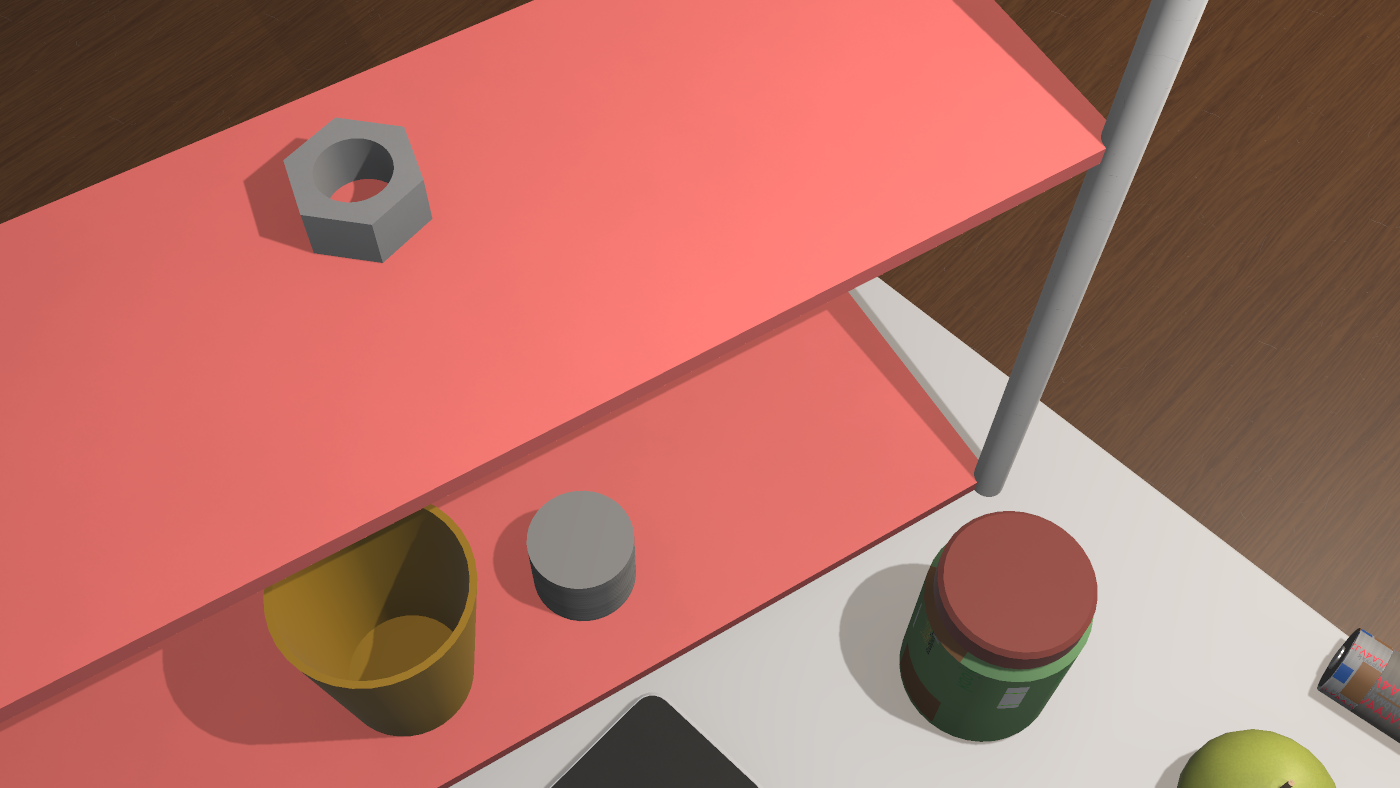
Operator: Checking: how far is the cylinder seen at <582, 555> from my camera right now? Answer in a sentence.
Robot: The depth is 0.656 metres.
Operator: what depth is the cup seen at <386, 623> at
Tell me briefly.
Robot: 0.675 metres or so.
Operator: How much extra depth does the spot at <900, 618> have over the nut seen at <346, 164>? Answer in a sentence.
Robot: It's 0.207 metres farther away.
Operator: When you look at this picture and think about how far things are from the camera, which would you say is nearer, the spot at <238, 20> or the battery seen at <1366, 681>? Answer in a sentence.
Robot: The battery seen at <1366, 681> is nearer the lens.
